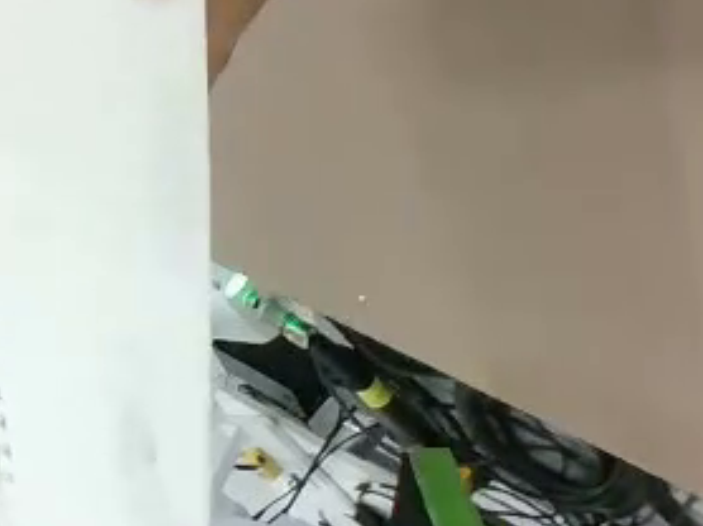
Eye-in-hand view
Q1. For the point at x=314, y=16 and the point at x=59, y=34, which is farther from the camera?
A1. point at x=314, y=16

Q2. Tell me the distance from the viewpoint to the point at x=474, y=254. Report lengths in cm. Number only.
A2. 43.4

Q3. How far back from the lens is the point at x=519, y=446 (cm)? Number only.
A3. 88.2

Q4. What depth does the camera see the point at x=628, y=524 at (cm)? Number only.
A4. 80.2

Q5. So is the point at x=456, y=8 further from the camera than 52 centimetres, would you say?
A5. no

Q6. distance from camera to the point at x=135, y=107 (cm)? Number only.
A6. 17.2

